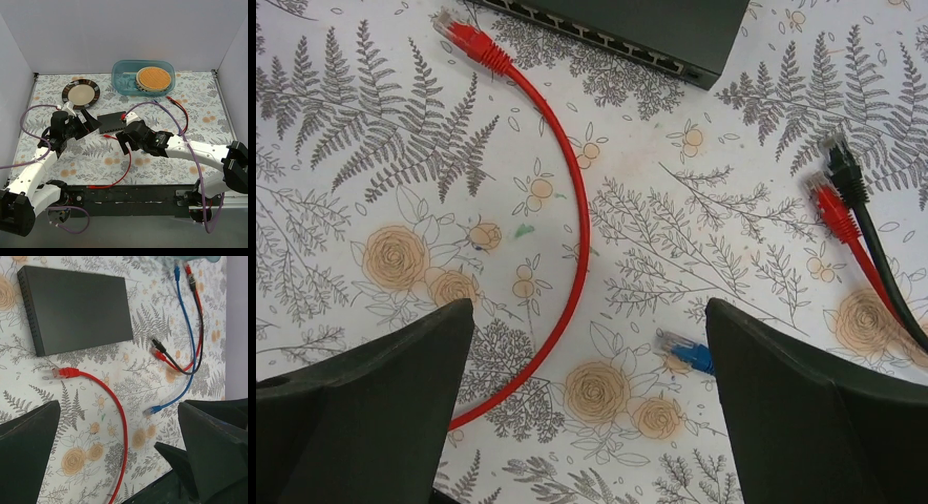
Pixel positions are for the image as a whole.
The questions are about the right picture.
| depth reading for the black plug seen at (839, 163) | 23 centimeters. |
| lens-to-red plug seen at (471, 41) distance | 22 centimeters. |
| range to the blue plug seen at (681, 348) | 24 centimeters. |
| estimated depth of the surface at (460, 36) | 22 centimeters. |
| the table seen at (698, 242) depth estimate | 25 centimeters. |
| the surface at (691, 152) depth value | 24 centimeters. |
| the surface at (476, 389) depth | 25 centimeters. |
